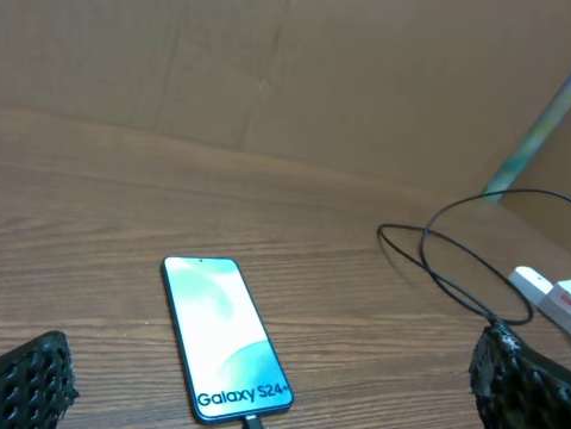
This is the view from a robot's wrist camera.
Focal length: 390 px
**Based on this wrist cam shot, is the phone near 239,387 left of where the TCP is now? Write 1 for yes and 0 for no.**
1

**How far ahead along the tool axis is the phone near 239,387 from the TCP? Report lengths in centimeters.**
Roughly 12.0 cm ahead of the tips.

